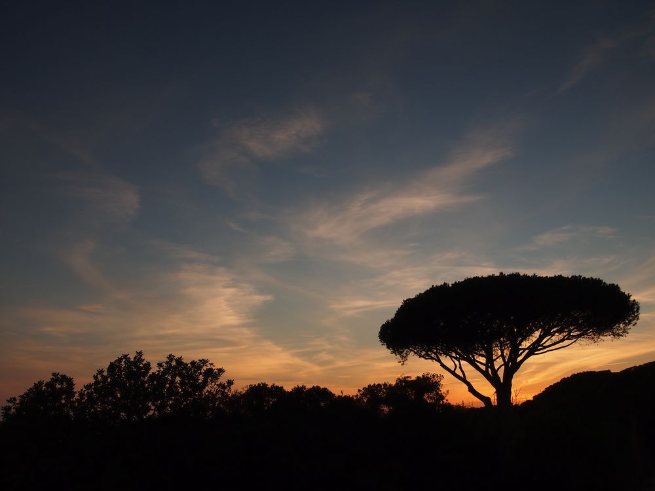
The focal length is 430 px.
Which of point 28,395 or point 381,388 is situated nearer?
point 28,395

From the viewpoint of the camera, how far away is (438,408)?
1953 centimetres

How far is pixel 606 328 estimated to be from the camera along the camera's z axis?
3231 cm

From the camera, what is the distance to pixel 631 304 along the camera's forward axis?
3306 cm

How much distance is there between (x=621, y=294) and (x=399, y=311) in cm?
1690

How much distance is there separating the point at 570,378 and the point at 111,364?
3159cm

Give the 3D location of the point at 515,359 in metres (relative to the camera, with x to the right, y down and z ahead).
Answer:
(14.19, 8.56, 32.56)

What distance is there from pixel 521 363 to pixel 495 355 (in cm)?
185

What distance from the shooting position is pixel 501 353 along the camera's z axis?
32938 millimetres

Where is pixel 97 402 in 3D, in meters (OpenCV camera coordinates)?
(-8.39, 5.74, 15.75)

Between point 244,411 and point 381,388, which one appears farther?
point 381,388

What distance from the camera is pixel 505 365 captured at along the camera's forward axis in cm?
3272

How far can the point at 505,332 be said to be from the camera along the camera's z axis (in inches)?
1271

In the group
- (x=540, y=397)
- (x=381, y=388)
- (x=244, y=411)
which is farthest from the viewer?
(x=540, y=397)

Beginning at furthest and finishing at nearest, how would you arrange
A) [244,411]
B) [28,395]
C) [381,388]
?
1. [381,388]
2. [244,411]
3. [28,395]

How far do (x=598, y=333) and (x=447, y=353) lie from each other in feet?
37.1

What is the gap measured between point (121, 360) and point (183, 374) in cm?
233

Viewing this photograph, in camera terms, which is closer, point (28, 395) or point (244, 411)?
point (28, 395)

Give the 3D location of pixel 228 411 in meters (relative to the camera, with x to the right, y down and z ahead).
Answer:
(-4.02, 6.72, 17.48)

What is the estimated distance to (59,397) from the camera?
15469 mm

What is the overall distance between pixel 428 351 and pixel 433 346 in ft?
3.08

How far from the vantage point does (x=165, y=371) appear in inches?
661

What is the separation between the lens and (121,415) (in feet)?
52.1
